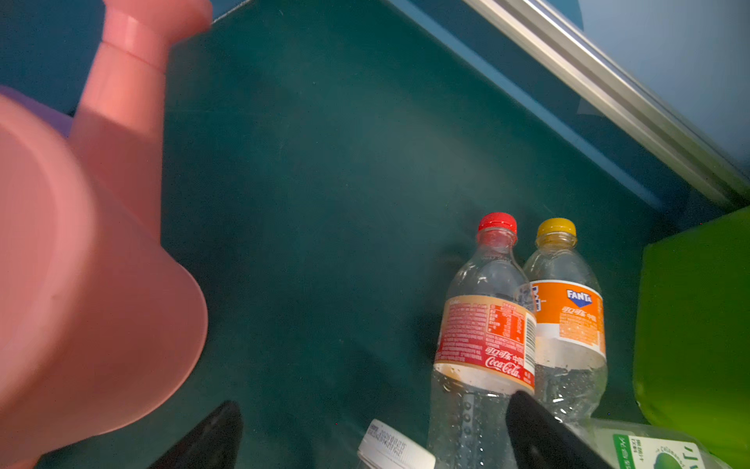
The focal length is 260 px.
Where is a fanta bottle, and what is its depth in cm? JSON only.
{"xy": [571, 357], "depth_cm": 17.8}
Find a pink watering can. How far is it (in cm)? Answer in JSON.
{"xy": [105, 319], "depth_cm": 6.8}
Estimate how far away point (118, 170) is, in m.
0.10
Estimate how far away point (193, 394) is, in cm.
15.0
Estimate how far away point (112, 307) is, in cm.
7.0
